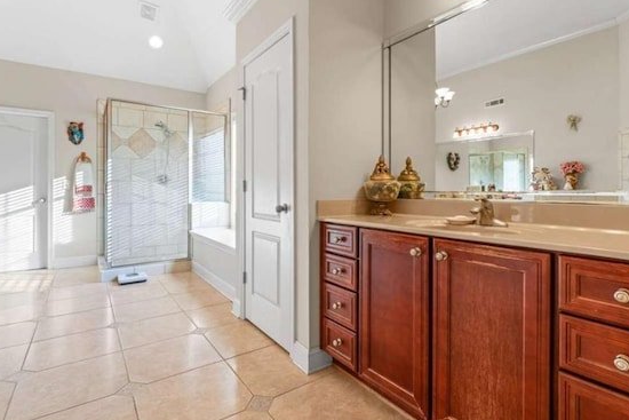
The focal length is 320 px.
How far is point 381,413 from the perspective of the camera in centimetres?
157

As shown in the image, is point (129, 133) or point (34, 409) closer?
point (34, 409)

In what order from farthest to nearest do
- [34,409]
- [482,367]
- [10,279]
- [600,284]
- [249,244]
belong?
[10,279], [249,244], [34,409], [482,367], [600,284]

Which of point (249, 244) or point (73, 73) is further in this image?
point (73, 73)

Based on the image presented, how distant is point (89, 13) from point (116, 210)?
2408 mm

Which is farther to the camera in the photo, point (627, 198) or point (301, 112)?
point (301, 112)

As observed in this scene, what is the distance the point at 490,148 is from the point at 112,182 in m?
4.06

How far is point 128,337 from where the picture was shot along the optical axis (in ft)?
7.75

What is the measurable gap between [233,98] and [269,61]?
6.98 ft

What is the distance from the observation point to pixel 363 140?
6.87 ft

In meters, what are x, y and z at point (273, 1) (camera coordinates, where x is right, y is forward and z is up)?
(-0.28, 2.17, 1.45)

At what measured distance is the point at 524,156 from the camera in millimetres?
1604

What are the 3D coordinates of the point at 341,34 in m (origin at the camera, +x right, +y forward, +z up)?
(0.17, 1.97, 1.10)

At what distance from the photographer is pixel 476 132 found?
1.82m

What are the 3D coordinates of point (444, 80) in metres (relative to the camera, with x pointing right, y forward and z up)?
(0.80, 1.93, 0.80)

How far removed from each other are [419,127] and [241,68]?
60.1 inches

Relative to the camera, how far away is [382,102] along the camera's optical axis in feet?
7.10

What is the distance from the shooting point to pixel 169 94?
4.85 metres

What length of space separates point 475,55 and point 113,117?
4054mm

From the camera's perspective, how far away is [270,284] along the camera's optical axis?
2.30 m

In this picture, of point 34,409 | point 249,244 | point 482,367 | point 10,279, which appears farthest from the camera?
point 10,279

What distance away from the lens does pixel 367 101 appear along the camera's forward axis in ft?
6.89

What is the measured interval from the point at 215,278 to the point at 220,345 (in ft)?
4.43
